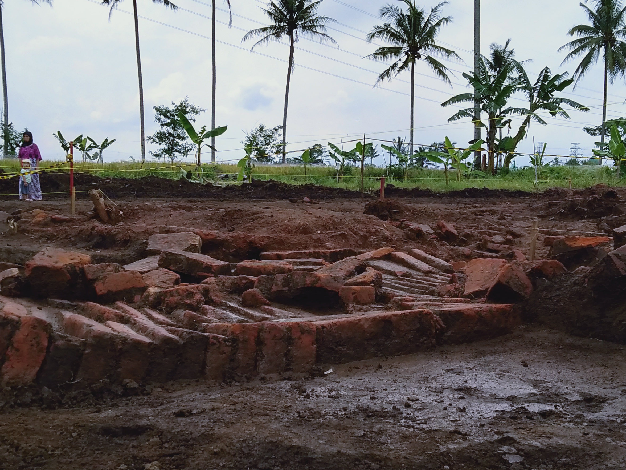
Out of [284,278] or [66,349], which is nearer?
[66,349]

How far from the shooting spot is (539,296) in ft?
16.8

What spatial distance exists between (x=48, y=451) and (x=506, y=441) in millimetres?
2002

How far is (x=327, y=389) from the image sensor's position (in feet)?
12.5

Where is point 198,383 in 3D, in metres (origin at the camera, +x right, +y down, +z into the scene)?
(-0.67, 0.87, 3.90)

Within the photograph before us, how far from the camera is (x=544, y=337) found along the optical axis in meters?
4.82

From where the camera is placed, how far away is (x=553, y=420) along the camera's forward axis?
3.28 m

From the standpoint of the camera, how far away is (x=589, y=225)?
9756 millimetres

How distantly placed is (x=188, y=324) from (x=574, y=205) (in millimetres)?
9045

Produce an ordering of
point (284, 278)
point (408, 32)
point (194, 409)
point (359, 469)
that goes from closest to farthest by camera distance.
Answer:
point (359, 469), point (194, 409), point (284, 278), point (408, 32)

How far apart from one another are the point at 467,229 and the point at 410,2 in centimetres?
3002

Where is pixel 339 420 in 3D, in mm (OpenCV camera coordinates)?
(131, 910, 3242)

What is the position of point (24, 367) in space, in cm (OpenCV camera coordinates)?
(-155, 72, 363)

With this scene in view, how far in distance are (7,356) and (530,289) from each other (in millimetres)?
3668

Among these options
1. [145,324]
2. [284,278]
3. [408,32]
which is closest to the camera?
[145,324]

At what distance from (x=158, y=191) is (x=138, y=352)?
1355cm

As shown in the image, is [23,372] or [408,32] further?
[408,32]

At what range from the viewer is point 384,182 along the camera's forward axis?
1760 cm

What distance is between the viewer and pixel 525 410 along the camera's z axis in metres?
3.43

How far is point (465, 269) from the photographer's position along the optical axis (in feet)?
20.1

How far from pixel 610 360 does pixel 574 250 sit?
1588 millimetres

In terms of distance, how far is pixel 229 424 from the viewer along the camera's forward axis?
10.3 feet
